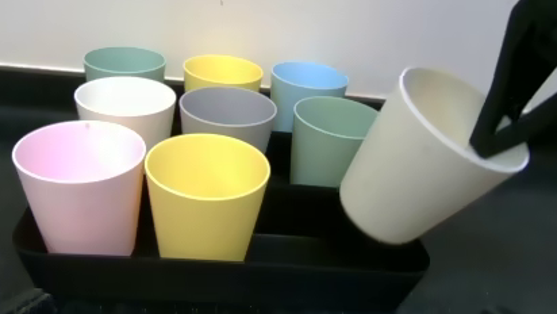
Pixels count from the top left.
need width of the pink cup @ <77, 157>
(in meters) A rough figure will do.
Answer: 0.07 m
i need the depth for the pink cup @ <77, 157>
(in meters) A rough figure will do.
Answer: 0.30 m
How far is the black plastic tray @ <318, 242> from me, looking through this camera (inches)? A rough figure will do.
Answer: 14 in
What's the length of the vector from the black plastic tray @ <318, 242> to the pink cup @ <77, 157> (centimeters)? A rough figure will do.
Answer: 20 cm
